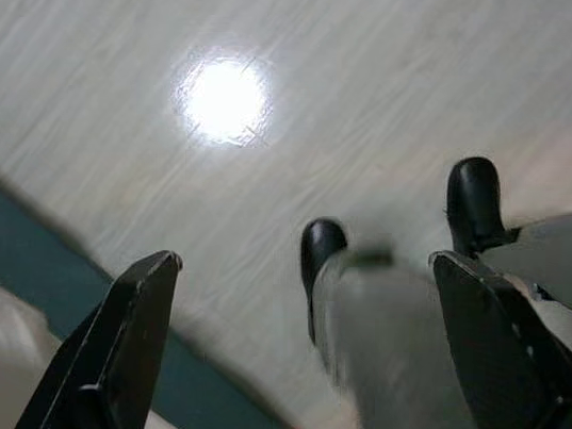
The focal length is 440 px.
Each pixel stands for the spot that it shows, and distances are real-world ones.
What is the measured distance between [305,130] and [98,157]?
30.4 cm

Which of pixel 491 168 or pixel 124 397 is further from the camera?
pixel 491 168

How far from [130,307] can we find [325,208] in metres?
0.551

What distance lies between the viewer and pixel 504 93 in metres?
0.590

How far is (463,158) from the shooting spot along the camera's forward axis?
60.4 cm

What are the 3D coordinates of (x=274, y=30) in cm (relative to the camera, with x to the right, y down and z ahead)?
(-1.7, -26.0, 60.4)

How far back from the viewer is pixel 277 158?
61.7 cm

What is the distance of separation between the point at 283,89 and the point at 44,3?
1.193 feet

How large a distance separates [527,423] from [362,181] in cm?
55.0

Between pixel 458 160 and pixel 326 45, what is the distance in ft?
0.800

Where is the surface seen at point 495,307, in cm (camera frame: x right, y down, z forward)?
(4.0, 1.8, 8.4)

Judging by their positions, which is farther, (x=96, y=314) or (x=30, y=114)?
(x=30, y=114)

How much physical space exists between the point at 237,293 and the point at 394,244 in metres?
0.242

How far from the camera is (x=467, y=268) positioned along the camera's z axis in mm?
98

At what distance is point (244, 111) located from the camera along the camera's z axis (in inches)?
24.35

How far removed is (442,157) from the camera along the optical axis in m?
0.605

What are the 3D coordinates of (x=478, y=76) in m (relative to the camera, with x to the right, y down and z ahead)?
(0.263, -0.189, 0.589)

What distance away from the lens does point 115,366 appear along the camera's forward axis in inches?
2.84

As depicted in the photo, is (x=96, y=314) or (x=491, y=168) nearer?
(x=96, y=314)

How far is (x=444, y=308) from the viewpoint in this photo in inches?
4.19

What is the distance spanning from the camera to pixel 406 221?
24.63 inches
